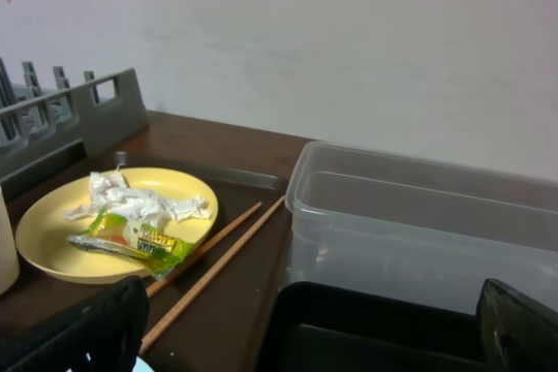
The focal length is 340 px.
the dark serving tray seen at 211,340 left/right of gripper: Left
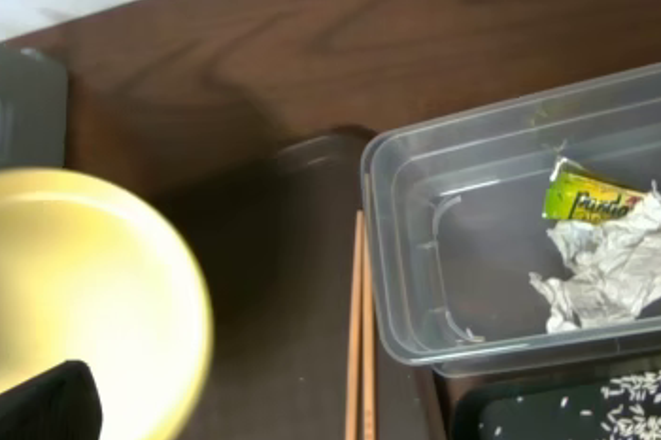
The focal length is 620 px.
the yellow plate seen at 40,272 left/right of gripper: Left
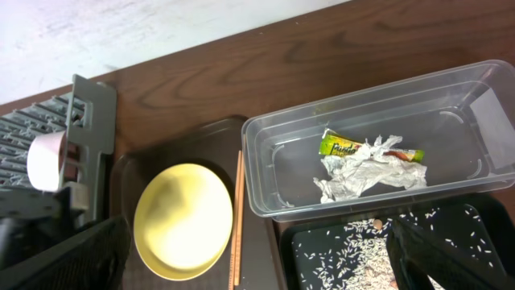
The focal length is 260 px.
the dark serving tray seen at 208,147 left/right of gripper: Left
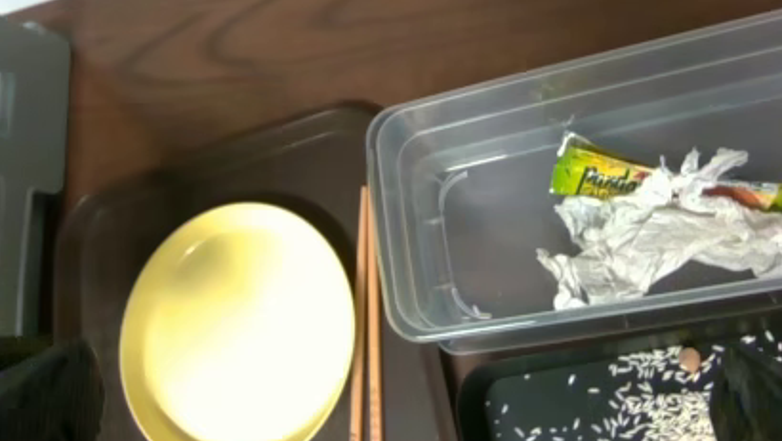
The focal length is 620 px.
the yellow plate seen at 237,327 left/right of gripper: Left
